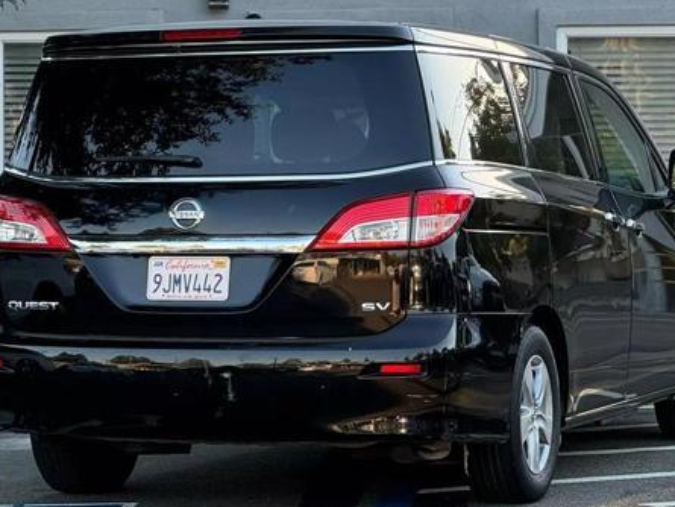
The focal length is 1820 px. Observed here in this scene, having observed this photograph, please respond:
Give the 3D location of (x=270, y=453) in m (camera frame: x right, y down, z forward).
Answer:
(-0.34, 1.03, 9.38)

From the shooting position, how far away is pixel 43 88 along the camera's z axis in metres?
7.30

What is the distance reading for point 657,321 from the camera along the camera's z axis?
8.85 metres

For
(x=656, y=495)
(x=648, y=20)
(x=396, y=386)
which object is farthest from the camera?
(x=648, y=20)

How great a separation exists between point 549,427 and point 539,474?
21cm

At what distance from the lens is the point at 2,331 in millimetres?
7076

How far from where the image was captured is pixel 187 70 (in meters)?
7.08

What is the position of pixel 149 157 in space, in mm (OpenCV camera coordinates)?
(-724, -371, 6987)

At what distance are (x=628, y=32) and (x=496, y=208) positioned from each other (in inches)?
245

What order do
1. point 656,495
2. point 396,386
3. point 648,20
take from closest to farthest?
point 396,386, point 656,495, point 648,20

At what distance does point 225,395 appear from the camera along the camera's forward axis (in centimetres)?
671

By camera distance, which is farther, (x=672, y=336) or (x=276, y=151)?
(x=672, y=336)

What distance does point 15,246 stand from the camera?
708 centimetres

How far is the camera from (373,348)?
21.8ft

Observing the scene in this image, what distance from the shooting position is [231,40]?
23.1 feet

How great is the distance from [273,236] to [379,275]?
0.42 meters

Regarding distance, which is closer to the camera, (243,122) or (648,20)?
(243,122)

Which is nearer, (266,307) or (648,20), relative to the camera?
(266,307)

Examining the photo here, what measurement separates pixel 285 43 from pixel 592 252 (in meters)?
1.88

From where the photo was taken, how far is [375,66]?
691cm

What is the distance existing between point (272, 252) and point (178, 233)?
15.0 inches

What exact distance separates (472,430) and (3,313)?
6.17 feet

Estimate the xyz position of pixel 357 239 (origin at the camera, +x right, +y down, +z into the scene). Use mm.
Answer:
(72, -53, 6663)
